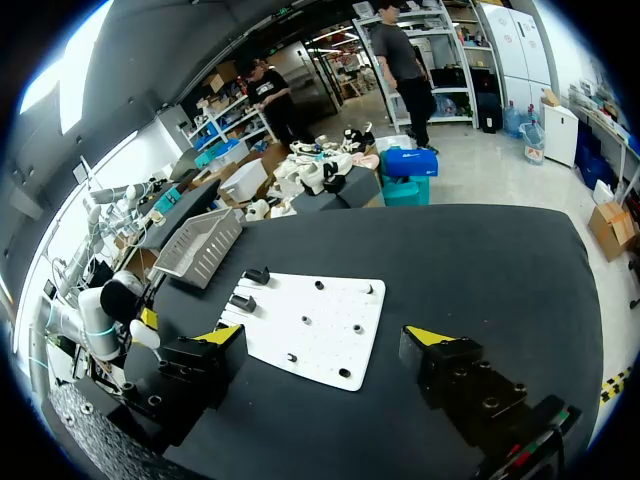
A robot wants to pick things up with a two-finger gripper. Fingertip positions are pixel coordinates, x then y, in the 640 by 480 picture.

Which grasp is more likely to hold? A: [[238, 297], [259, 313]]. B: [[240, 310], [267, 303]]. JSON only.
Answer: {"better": "A", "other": "slips"}

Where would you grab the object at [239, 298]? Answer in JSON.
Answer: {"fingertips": [[248, 324], [252, 289]]}

